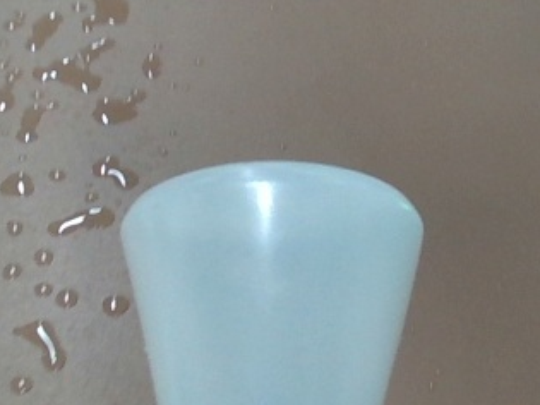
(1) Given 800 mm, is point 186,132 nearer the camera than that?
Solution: yes
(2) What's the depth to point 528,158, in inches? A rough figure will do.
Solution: about 17 in
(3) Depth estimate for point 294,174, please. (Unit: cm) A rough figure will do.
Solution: about 13 cm
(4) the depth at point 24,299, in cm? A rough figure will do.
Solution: about 34 cm
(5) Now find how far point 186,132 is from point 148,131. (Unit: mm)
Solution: about 22 mm
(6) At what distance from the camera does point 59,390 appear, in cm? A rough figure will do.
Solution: about 32 cm
